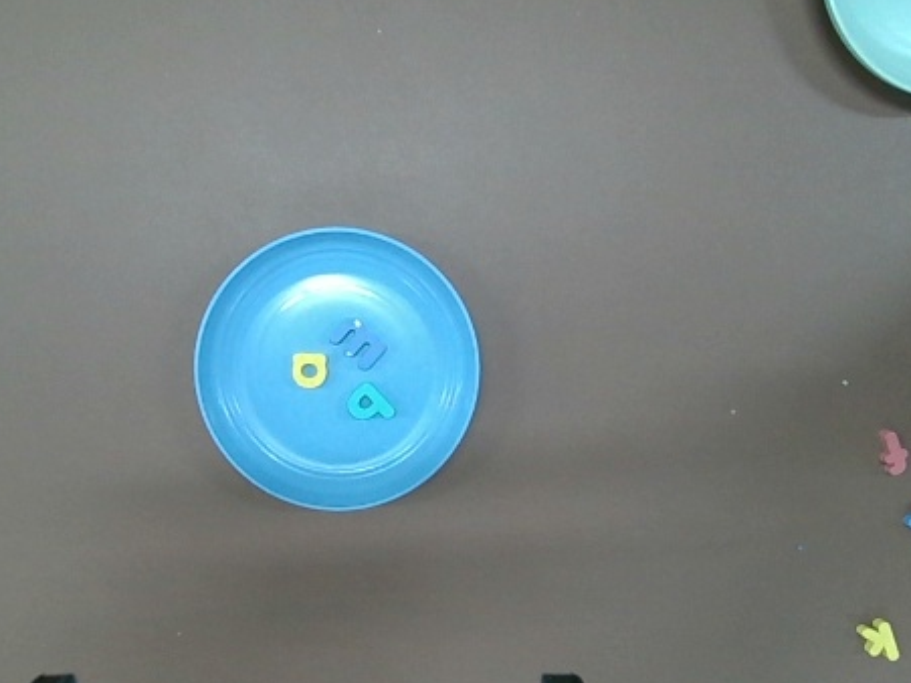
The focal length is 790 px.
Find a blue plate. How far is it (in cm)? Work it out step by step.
Location: (336, 356)
Edges: (236, 268), (438, 469)
Size in the image = √((438 - 236)² + (469 - 268)²) = 285 px
Physical size ≈ 19.7 cm
Distance from the camera = focal length · physical size / size in the image = 790 · 19.7 / 285 = 54.6 cm
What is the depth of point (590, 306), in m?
0.560
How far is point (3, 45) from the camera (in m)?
0.536
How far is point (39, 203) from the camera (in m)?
0.550
